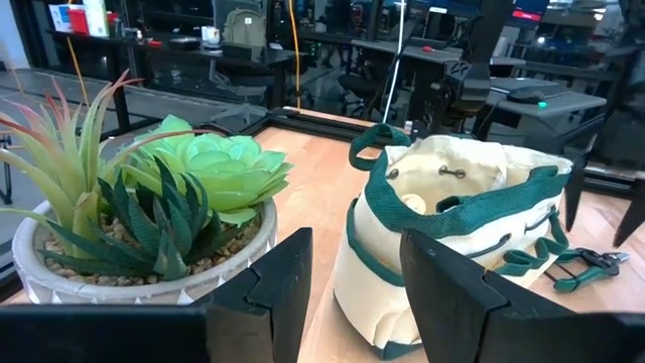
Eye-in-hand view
Could the gripper sweep through the whole right half of the photo and hit the part of the white plant pot @ (50,288)? Answer: no
If the camera were rotated 180 degrees about its viewing axis, would the potted plant @ (108,250) appear to the left of the gripper? Answer: no
Would a gripper entering from the right border of the photo reach the potted plant @ (108,250) sooner than one entering from the left border? Answer: no
